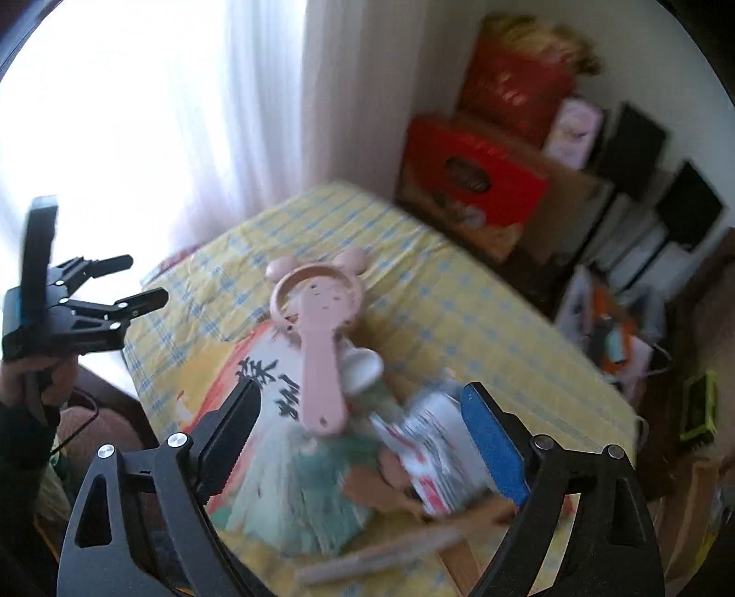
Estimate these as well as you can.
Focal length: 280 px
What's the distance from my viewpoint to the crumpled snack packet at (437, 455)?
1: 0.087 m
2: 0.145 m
2

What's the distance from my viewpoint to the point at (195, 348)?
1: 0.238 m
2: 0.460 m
1

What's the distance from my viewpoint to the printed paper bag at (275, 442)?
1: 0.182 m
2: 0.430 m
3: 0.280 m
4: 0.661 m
1

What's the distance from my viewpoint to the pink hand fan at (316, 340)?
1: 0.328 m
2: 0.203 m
2

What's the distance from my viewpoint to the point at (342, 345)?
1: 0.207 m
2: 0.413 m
1

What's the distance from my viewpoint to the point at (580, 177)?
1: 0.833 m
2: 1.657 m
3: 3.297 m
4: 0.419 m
4

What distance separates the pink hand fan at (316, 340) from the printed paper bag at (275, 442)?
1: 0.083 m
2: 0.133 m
1

